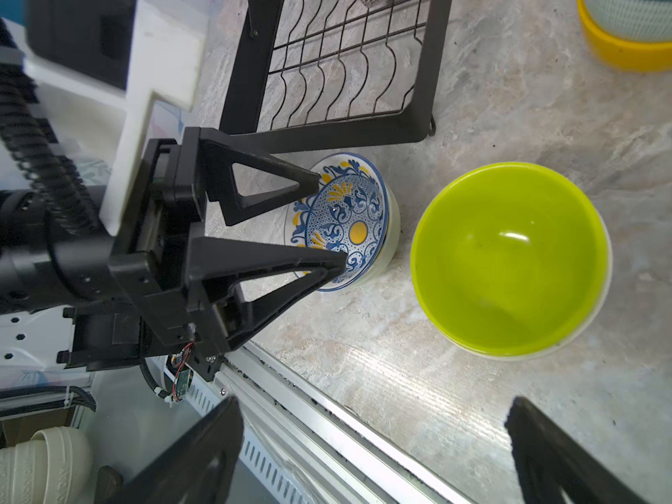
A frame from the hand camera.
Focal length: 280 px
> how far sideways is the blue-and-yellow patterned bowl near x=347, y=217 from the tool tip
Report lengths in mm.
37 millimeters to the left.
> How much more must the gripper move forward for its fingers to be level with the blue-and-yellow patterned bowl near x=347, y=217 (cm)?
23.1 centimeters.
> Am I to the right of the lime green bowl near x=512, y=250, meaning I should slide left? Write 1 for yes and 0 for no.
0
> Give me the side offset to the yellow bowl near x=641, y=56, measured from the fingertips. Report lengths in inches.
6.8 inches to the right.
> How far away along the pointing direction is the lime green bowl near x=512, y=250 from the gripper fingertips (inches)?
5.4 inches.
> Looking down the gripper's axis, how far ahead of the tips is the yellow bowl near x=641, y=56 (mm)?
161 millimeters.
